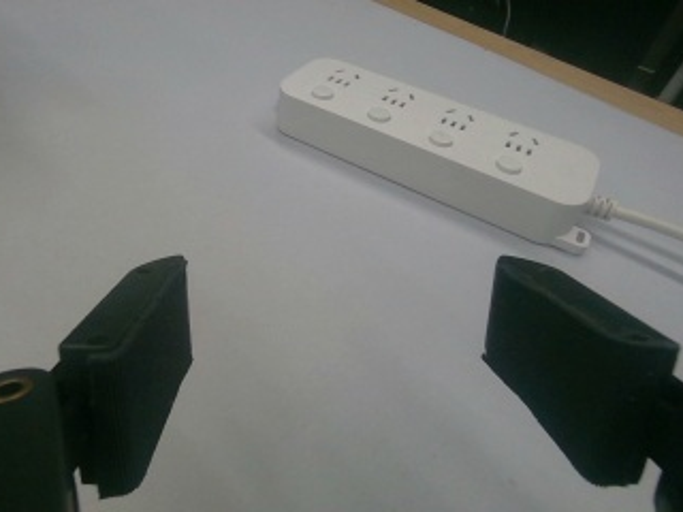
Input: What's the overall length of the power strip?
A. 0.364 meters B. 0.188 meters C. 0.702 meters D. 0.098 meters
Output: B
